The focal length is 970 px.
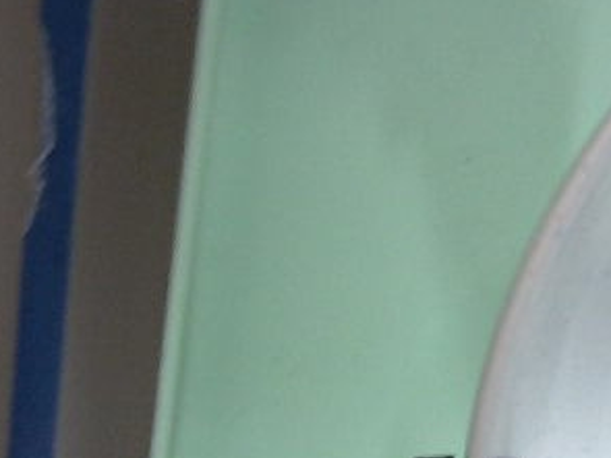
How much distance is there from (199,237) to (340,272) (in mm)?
35

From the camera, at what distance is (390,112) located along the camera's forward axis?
224 millimetres

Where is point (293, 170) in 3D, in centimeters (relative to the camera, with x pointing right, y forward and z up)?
(-0.3, 22.0, 1.3)

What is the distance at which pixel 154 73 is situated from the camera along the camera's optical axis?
0.207m

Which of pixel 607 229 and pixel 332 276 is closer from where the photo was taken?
pixel 607 229

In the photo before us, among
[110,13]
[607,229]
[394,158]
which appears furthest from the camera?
[394,158]

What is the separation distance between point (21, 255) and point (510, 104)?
0.117 m

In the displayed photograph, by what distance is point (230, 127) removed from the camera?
21.4 cm

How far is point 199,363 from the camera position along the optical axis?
0.222 meters

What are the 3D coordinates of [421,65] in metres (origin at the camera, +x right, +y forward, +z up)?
(0.027, 0.224, 0.038)

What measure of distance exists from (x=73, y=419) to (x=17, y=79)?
0.240ft

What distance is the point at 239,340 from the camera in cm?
22.4

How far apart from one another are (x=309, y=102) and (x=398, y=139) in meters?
0.023

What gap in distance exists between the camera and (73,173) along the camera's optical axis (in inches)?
8.12

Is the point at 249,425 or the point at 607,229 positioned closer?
the point at 607,229

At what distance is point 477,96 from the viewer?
230 millimetres

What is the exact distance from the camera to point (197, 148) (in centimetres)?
21.2

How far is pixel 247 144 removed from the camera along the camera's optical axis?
216 millimetres

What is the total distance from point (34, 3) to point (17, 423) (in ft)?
0.287

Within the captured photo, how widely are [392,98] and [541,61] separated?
0.132ft

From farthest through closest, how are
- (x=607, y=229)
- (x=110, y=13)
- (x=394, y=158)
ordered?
(x=394, y=158), (x=110, y=13), (x=607, y=229)

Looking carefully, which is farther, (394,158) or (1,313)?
(394,158)

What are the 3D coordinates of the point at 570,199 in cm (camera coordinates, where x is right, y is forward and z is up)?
(4.0, 14.2, 0.4)
